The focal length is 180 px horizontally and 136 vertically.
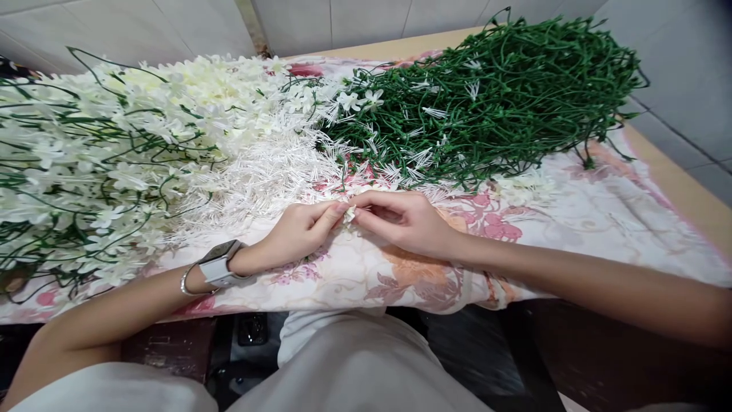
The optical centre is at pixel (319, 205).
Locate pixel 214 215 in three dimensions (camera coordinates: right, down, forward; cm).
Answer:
(-13.6, 1.7, 23.1)

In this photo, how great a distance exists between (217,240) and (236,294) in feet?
0.293

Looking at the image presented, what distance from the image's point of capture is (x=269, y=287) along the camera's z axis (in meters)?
0.203

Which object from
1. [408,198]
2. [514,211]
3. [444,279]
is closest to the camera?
[408,198]

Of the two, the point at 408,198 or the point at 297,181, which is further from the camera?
the point at 297,181

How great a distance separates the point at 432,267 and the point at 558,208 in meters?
0.174

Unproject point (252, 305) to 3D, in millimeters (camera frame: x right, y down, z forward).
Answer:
(-75, 145, 198)

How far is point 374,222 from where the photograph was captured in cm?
16.3

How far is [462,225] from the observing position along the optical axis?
20.4 centimetres

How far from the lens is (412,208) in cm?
14.9

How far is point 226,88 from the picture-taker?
0.293 metres

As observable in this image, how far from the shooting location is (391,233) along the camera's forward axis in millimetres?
154

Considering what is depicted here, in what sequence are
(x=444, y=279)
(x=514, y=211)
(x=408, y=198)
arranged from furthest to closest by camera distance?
(x=514, y=211), (x=444, y=279), (x=408, y=198)

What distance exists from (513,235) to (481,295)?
94mm

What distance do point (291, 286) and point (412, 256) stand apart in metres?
0.142

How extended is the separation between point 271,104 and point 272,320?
2.231ft

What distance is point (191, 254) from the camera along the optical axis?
0.756ft

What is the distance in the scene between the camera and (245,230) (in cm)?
23.3

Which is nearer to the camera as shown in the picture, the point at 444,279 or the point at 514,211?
the point at 444,279

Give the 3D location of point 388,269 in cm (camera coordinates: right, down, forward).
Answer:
(7.5, 9.2, 19.6)

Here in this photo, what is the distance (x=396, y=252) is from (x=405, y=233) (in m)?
0.067

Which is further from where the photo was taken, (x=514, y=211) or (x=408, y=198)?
(x=514, y=211)

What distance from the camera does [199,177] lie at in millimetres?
198
